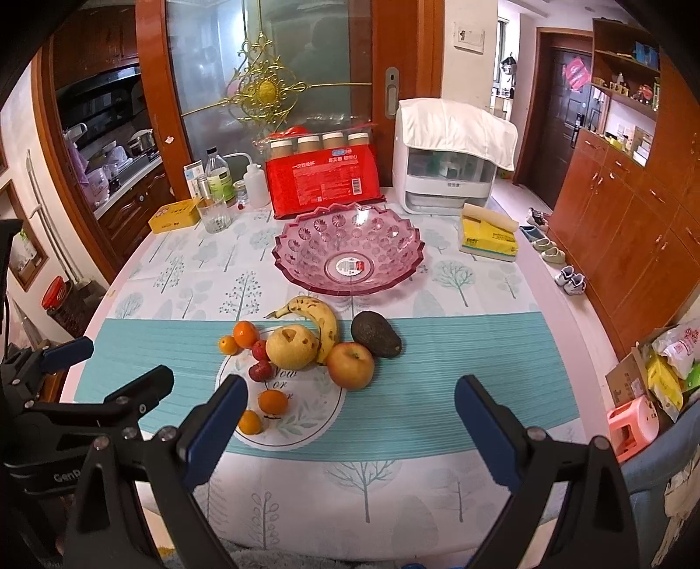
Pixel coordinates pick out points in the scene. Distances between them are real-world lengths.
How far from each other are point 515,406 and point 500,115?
358.4 cm

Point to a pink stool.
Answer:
[635, 427]

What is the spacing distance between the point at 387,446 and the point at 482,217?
1.617ft

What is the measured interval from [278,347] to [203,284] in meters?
0.29

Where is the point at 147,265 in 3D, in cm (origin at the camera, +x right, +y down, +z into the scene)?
(-55.9, -9.6, 57.2)

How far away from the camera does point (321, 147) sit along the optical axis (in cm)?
59.7

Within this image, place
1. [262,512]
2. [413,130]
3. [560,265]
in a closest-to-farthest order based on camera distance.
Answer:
[262,512]
[413,130]
[560,265]

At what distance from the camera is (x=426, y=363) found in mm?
390

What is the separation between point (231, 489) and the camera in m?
0.26

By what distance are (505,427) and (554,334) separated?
47.8 cm

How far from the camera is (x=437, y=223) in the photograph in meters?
0.64

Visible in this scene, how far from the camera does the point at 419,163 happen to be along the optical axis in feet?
1.80

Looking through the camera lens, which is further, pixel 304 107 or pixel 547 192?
pixel 547 192

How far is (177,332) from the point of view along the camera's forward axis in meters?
0.43

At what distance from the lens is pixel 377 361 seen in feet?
1.30

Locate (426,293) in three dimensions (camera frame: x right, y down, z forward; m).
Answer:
(0.139, -0.013, 0.483)

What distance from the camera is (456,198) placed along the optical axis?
0.61 metres

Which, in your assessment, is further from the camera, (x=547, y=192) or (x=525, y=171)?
(x=525, y=171)
